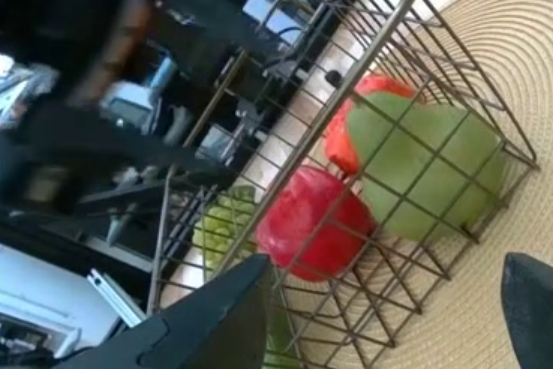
Does 300 millimetres of forward motion overshoot the pear, in terms of where the gripper's fingertips end up? Reply YES or NO.
Answer: YES.
Based on the image, should the gripper go left or right to retreat from the pear?
Answer: left
